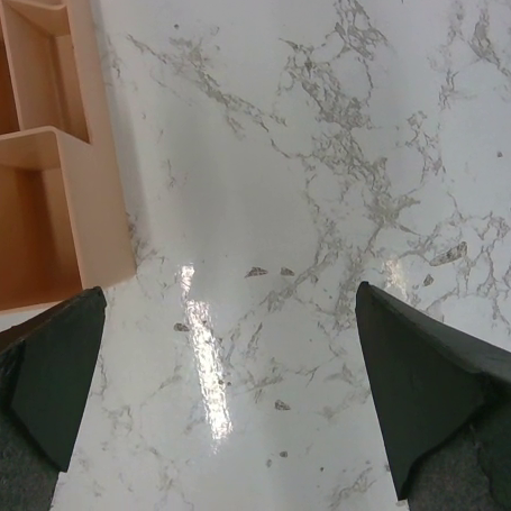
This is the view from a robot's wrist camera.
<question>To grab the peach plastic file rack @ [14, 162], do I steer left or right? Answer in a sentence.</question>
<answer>To center on the peach plastic file rack @ [14, 162], the arm must translate left.</answer>
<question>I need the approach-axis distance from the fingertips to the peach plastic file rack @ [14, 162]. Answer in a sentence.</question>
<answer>Depth-wise, along the approach, the peach plastic file rack @ [14, 162] lies in front of the fingers by 11.9 cm.</answer>
